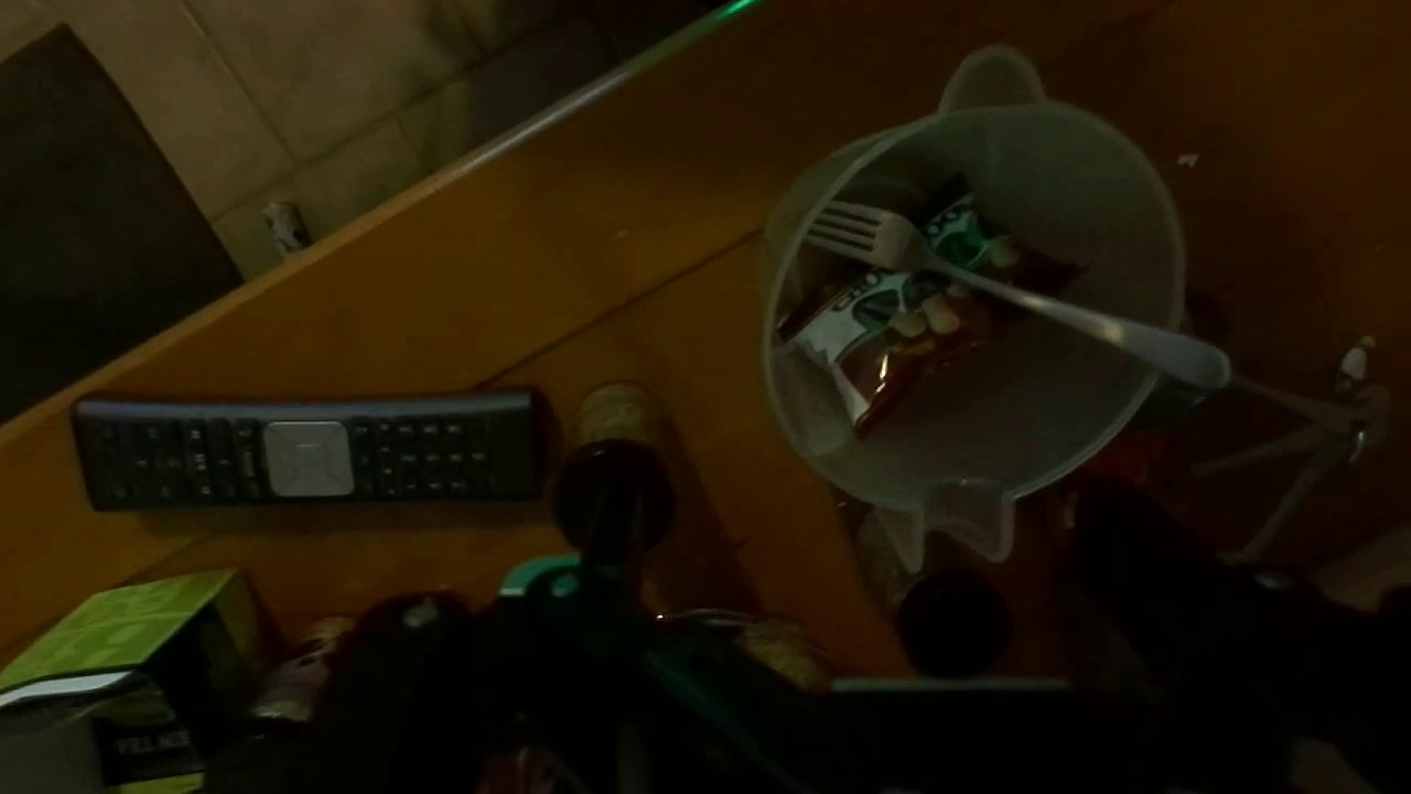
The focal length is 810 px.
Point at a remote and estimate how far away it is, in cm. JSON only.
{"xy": [310, 452], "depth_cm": 35.0}
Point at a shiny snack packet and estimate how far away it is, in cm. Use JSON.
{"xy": [881, 341], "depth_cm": 32.2}
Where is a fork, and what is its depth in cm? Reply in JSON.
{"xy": [1059, 309], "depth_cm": 27.2}
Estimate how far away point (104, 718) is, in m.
0.348
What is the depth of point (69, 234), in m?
1.147
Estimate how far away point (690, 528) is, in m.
0.408
